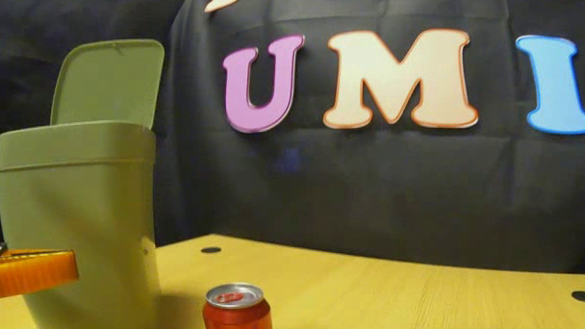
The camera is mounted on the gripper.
Looking at this photo, what's the depth of the surface at [236, 271]? It's roughly 60.1 cm from the lens.
Distance, the surface at [138, 307] to the surface at [396, 163]? 60.7 cm or so.
How far apart, point to point, are the surface at [236, 271] and the surface at [495, 280]? It's about 54.9 cm.
